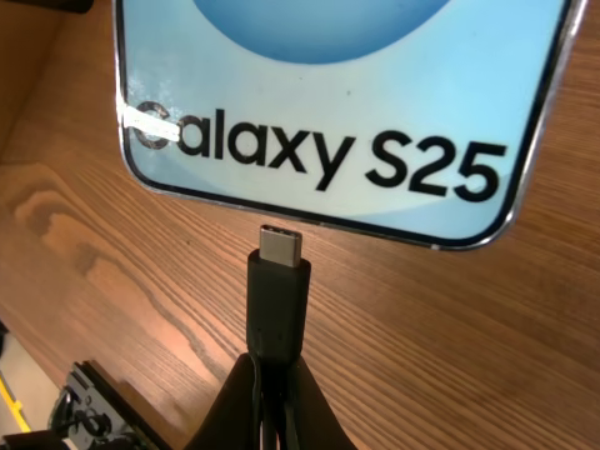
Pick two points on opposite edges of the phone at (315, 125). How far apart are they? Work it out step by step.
Real size ~ 7.5 cm
Endpoints: (119, 125), (543, 125)
Size in pixels = 543 - 119 = 424 px
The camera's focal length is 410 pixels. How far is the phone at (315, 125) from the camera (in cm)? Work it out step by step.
Distance = focal length * real size / size in pixels = 410 * 7.5 / 424 = 7.3 cm
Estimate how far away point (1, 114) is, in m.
0.680
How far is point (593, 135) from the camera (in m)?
0.305
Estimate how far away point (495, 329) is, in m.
0.309
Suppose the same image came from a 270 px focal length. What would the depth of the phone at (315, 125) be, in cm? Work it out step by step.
Distance = focal length * real size / size in pixels = 270 * 7.5 / 424 = 4.8 cm
